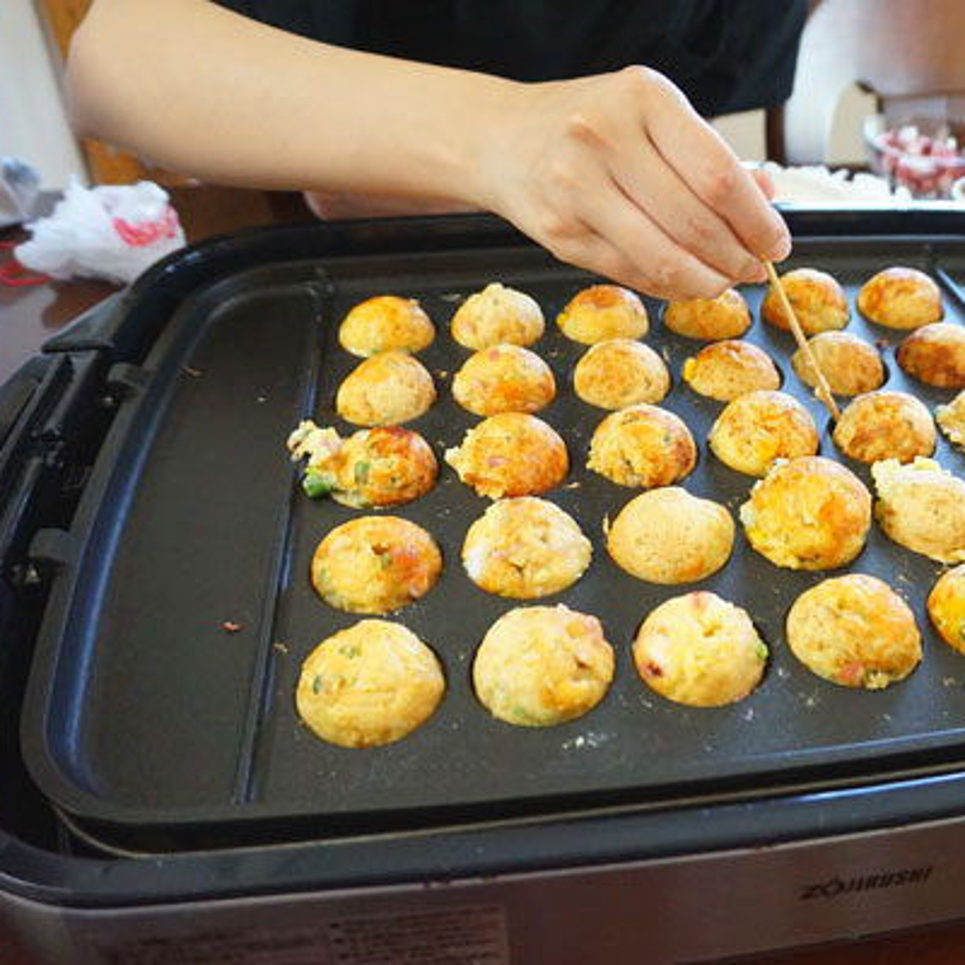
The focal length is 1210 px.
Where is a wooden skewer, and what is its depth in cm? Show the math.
Position in the image: (802, 343)
Opposite edges: (768, 261), (838, 420)
Span in the image = √((838 − 768)² + (420 − 261)²) = 174 px
Actual span ≈ 7.2 cm
Depth = focal length × actual span ÷ span in the image = 1210 × 7.2 ÷ 174 = 50.1 cm
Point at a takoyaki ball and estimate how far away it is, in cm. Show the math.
Position in the image: (370, 686)
Opposite edges: (297, 708), (437, 662)
Span in the image = √((437 − 297)² + (708 − 662)²) = 147 px
Actual span ≈ 4.7 cm
Depth = focal length × actual span ÷ span in the image = 1210 × 4.7 ÷ 147 = 38.7 cm
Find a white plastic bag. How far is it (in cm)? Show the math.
Position in the image: (102, 232)
Opposite edges: (15, 252), (174, 218)
Span in the image = √((174 − 15)² + (252 − 218)²) = 163 px
Actual span ≈ 8.5 cm
Depth = focal length × actual span ÷ span in the image = 1210 × 8.5 ÷ 163 = 63.1 cm
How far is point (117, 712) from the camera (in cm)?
38.1
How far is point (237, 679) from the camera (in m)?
0.393
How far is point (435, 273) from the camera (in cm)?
55.2
